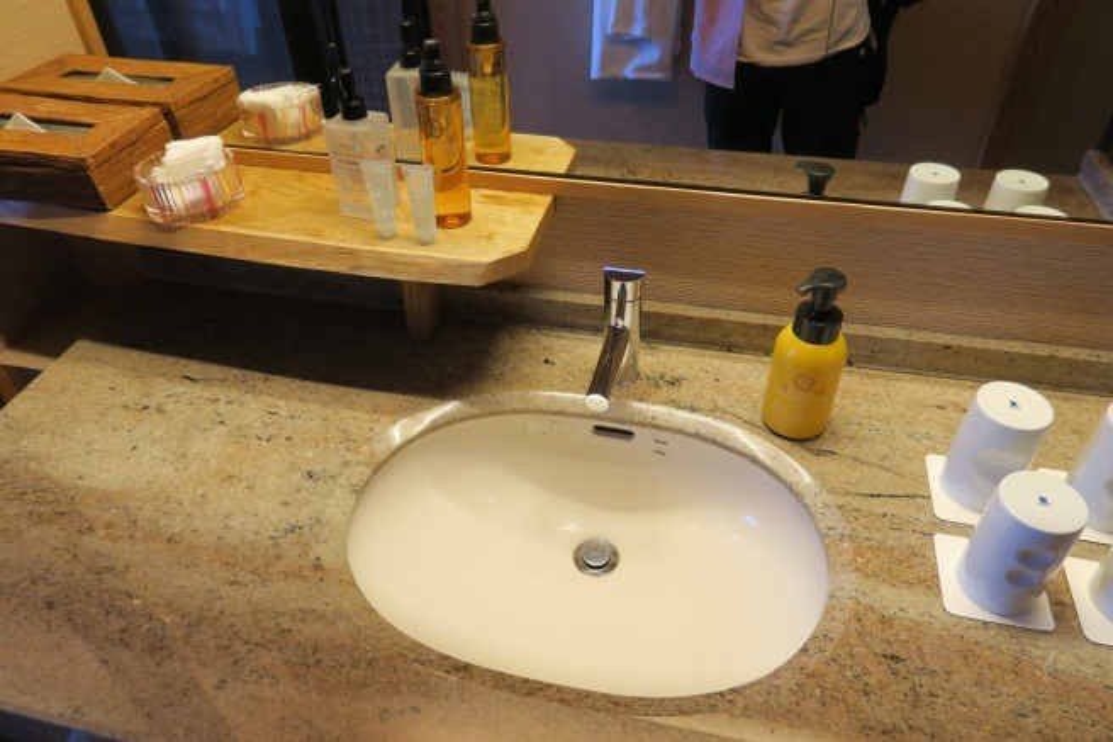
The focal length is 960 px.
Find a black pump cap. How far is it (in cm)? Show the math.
Position in the image: (820, 308)
Opposite edges: (811, 343), (828, 269)
Apparent size = √((828 − 811)² + (343 − 269)²) = 76 px
Physical size ≈ 6.4 cm
Distance from the camera = focal length × physical size / apparent size = 960 × 6.4 / 76 = 80.8 cm
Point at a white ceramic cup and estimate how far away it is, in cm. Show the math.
Position in the image: (1020, 542)
Opposite edges: (979, 605), (1061, 479)
Apparent size = √((1061 − 979)² + (605 − 479)²) = 150 px
Physical size ≈ 10.9 cm
Distance from the camera = focal length × physical size / apparent size = 960 × 10.9 / 150 = 69.8 cm
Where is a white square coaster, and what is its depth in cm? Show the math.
Position in the image: (973, 608)
Opposite edges: (935, 561), (1049, 630)
Apparent size = √((1049 − 935)² + (630 − 561)²) = 133 px
Physical size ≈ 10.5 cm
Distance from the camera = focal length × physical size / apparent size = 960 × 10.5 / 133 = 75.8 cm
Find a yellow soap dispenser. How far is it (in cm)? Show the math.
Position in the image: (808, 360)
Opposite edges: (789, 438), (830, 269)
Apparent size = √((830 − 789)² + (438 − 269)²) = 174 px
Physical size ≈ 15.1 cm
Distance from the camera = focal length × physical size / apparent size = 960 × 15.1 / 174 = 83.3 cm
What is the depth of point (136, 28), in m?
1.06
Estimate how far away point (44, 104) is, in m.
0.95
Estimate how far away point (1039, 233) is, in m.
0.89
